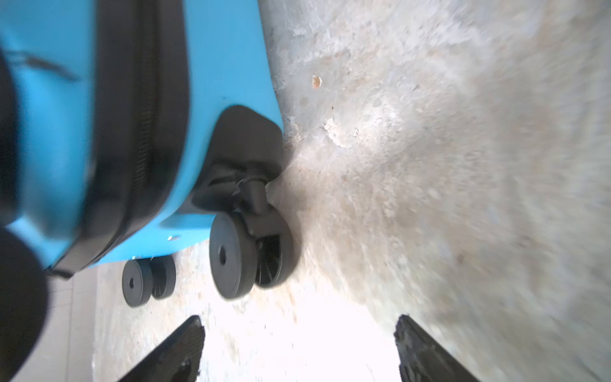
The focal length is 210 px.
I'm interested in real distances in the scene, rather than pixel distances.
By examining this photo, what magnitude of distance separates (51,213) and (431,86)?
0.180m

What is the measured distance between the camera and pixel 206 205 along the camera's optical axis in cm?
14.1

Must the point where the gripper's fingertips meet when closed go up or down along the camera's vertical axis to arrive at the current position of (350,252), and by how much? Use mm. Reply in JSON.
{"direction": "up", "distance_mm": 22}

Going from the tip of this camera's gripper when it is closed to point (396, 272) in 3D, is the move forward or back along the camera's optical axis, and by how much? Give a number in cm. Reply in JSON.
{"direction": "forward", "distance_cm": 2.5}

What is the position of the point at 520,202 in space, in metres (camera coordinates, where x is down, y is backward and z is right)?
(-0.001, -0.091, 0.097)

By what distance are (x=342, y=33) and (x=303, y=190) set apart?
0.356 feet

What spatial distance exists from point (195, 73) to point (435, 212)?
0.139m

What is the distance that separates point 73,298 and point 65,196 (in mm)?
811

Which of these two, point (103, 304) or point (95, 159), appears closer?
point (95, 159)

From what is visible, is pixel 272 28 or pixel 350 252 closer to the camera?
pixel 350 252

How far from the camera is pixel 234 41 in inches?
5.18

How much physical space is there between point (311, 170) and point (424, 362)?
4.72 inches

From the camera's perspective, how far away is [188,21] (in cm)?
10.4

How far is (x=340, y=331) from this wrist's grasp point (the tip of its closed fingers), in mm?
59

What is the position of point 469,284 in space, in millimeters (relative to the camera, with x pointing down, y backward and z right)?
(35, -100, 82)

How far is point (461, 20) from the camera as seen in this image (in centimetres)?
10.8

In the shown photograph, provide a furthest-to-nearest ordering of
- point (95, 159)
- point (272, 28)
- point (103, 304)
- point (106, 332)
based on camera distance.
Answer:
point (103, 304)
point (106, 332)
point (272, 28)
point (95, 159)

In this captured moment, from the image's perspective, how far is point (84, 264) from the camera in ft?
0.367

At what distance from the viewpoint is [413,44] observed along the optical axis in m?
0.122

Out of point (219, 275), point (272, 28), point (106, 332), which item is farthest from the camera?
point (106, 332)

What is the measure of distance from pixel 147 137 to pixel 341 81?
124mm

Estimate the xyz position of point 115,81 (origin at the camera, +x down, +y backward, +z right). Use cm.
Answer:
(-4.3, -8.0, -6.6)

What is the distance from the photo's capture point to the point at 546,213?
8.6cm

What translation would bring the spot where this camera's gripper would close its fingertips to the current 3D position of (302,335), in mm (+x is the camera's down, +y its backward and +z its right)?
(39, -62, 7)

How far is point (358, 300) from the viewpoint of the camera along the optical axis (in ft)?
0.433

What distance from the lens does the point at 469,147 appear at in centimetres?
10.3

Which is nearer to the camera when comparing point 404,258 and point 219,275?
point 404,258
